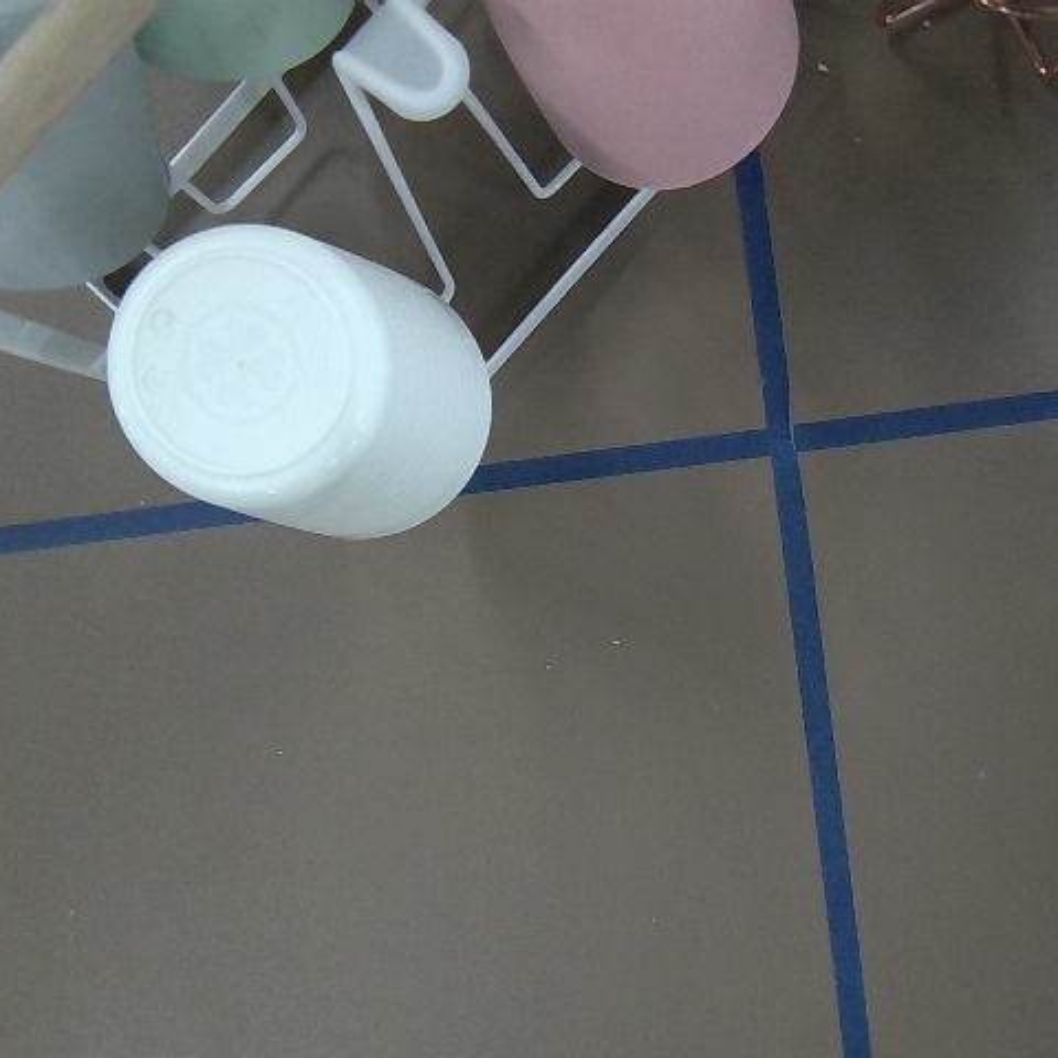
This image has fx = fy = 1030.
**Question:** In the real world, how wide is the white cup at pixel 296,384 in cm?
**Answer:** 5.6 cm

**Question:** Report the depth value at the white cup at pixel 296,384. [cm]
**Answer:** 19.9 cm

